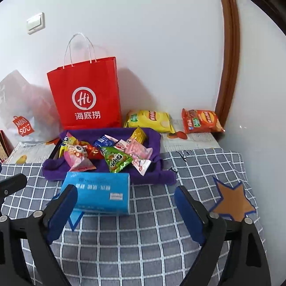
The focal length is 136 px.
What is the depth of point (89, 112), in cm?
44.4
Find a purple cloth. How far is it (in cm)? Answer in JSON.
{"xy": [158, 174], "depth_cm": 31.9}
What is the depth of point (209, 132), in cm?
50.3
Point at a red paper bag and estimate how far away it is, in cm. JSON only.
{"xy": [86, 97], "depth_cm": 40.4}
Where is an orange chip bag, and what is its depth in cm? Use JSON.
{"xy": [200, 121], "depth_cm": 49.0}
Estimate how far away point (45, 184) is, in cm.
34.5
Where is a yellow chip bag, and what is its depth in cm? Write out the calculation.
Location: (149, 119)
Endpoints: (126, 117), (172, 123)
Apparent size = √((172 - 126)² + (123 - 117)²) = 46 px
Real size ≈ 17.8 cm
Distance = focal length × real size / apparent size = 136 × 17.8 / 46 = 52.6 cm
